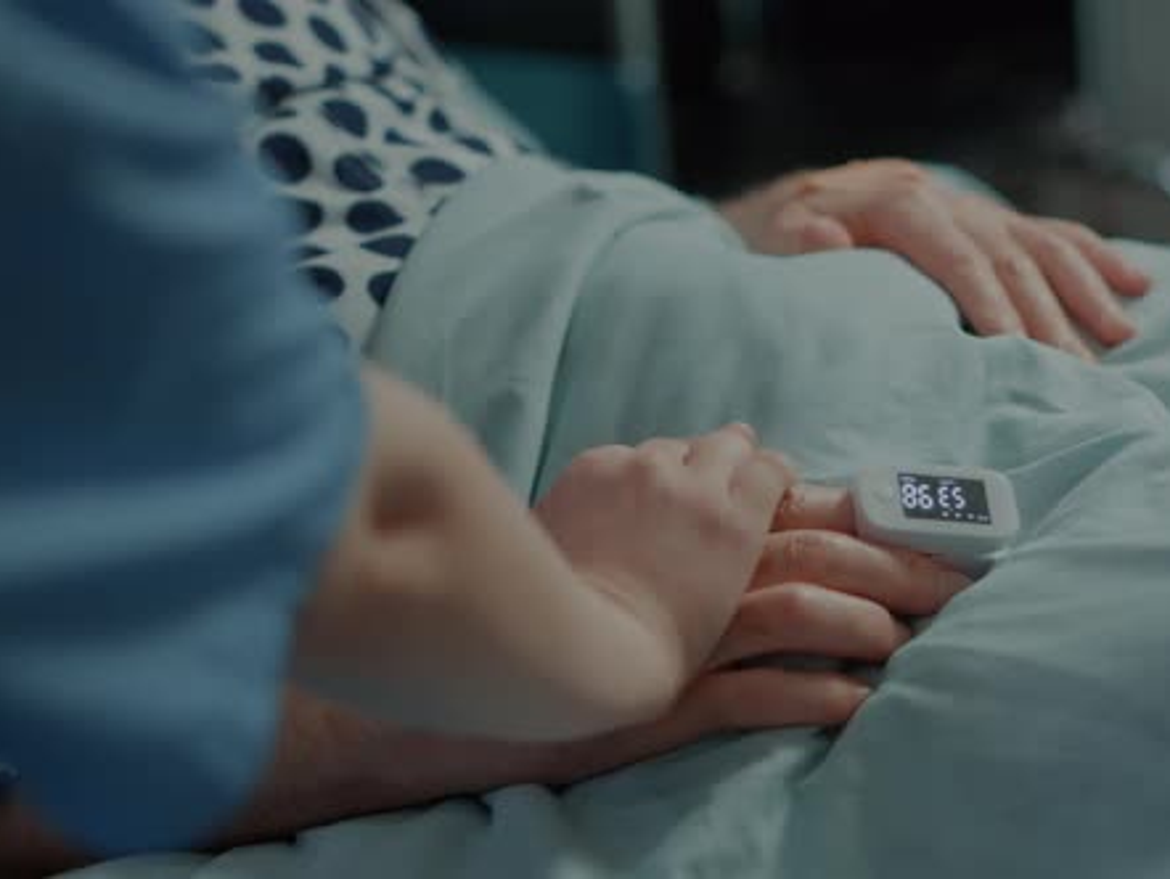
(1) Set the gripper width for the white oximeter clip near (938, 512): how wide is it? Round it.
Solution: 3 cm
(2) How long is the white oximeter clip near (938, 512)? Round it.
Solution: 6 cm
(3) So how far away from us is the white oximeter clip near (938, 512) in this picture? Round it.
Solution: 86 cm
